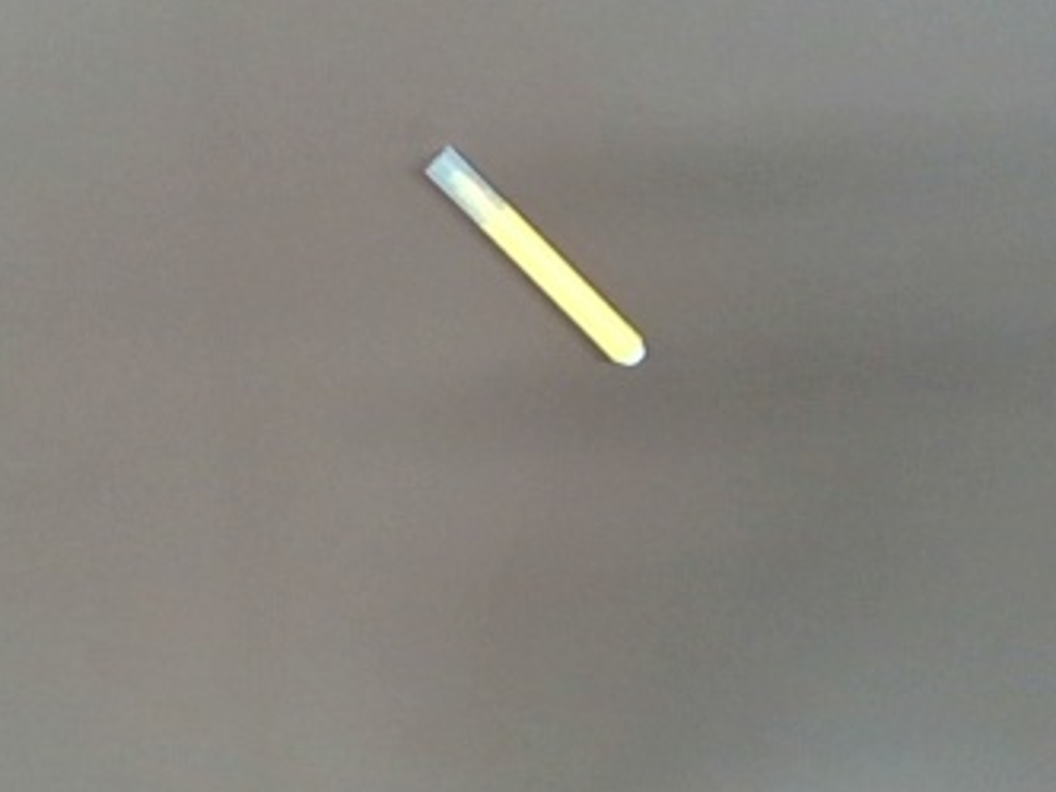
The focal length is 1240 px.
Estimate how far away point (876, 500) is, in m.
0.612
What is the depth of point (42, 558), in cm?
59.2
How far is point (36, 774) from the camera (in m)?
0.636
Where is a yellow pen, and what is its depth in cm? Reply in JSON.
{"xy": [532, 259], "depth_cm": 54.5}
